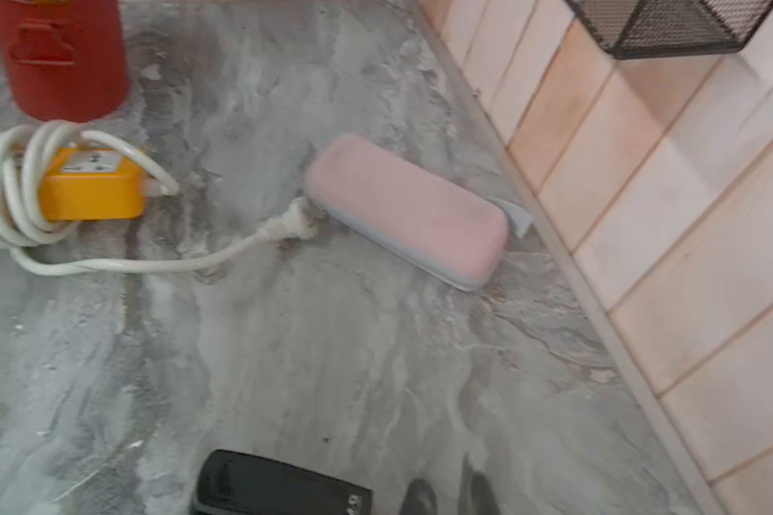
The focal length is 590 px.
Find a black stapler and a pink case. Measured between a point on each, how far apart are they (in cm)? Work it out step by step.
Black stapler: at (282, 500), depth: about 32.7 cm
Pink case: at (404, 208), depth: about 48.8 cm
Gap in the image plane: about 15.4 cm
Depth gap = 48.8 - 32.7 = 16.1 cm
Total distance = sqrt(gap in the image plane^2 + depth gap^2) = sqrt(15.4^2 + 16.1^2) = 22.3 cm
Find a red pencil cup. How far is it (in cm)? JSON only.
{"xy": [65, 40], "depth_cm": 43.8}
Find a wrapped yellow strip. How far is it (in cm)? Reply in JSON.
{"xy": [9, 191], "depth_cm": 37.3}
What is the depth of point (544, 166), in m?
0.61
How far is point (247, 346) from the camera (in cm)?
41.7
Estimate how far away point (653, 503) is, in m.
0.42
